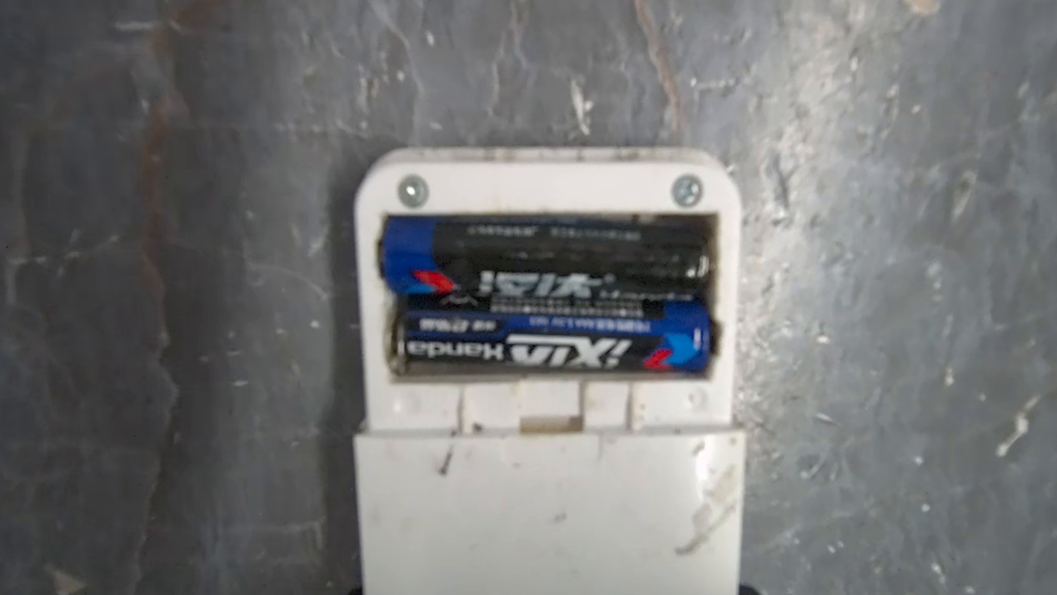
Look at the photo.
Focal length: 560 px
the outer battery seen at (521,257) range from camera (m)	0.074
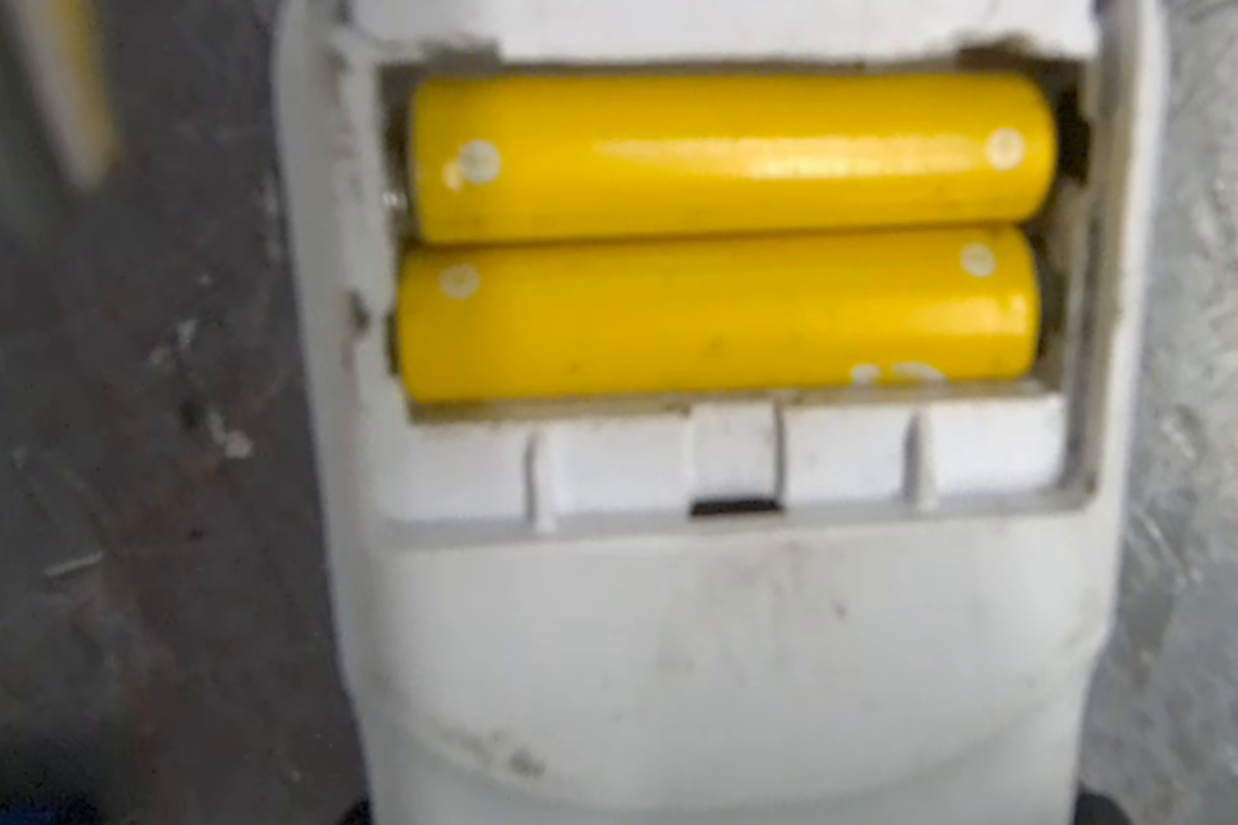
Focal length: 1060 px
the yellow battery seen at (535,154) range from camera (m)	0.069
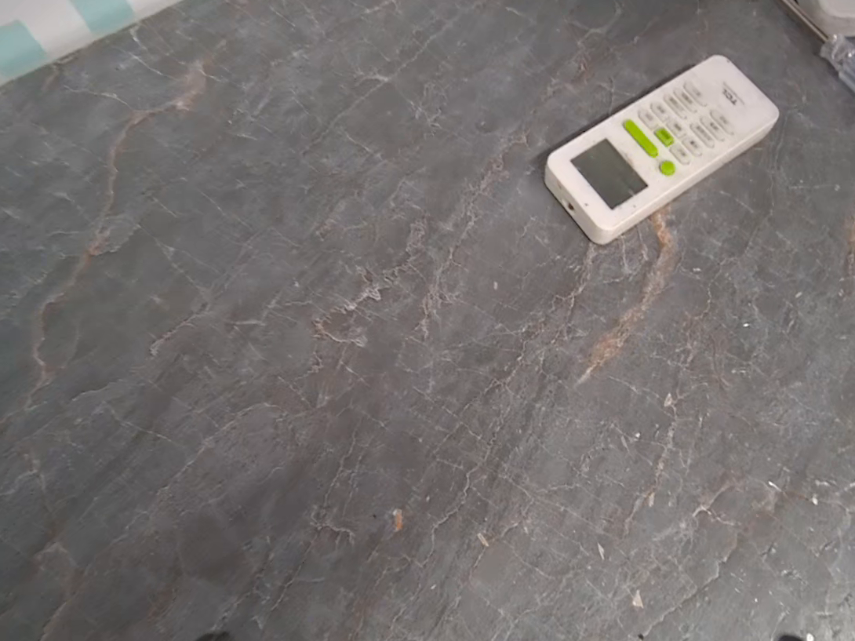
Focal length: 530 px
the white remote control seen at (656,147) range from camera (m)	0.297
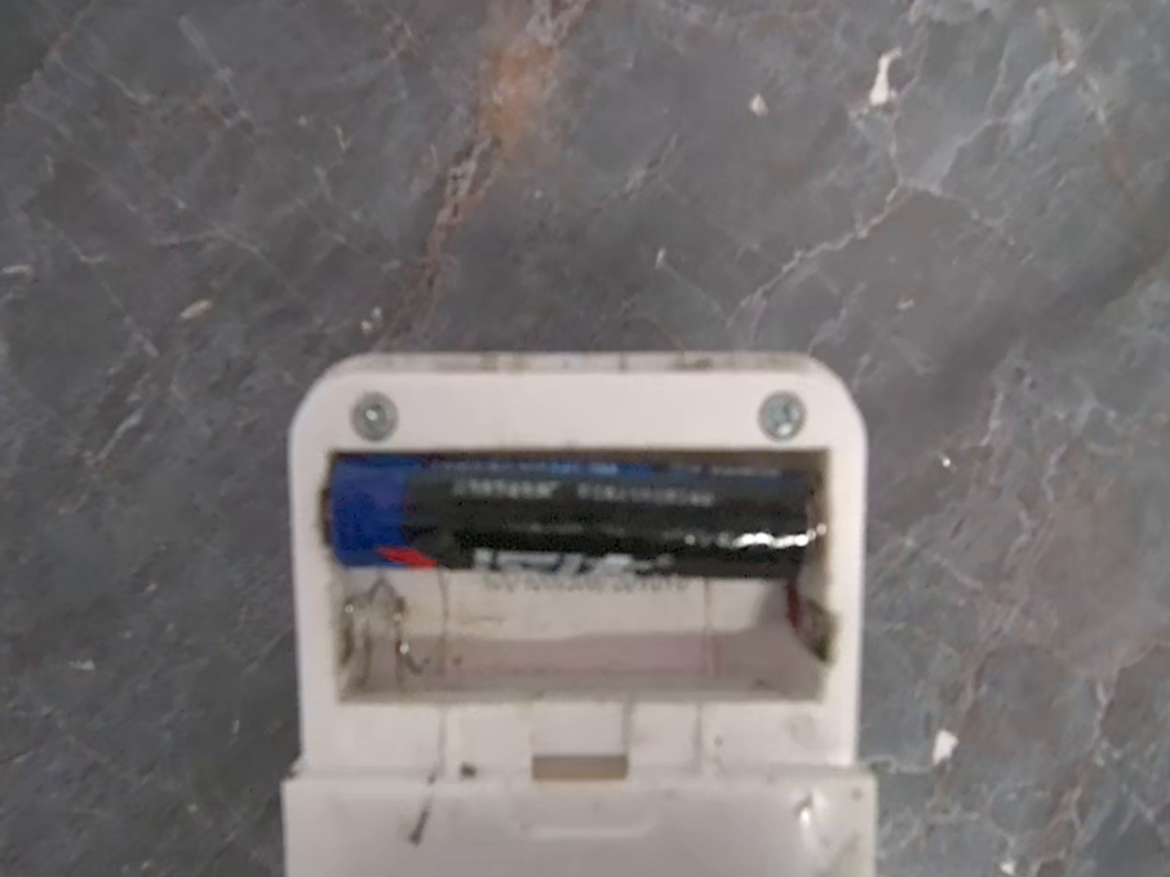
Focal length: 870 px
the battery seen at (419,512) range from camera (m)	0.077
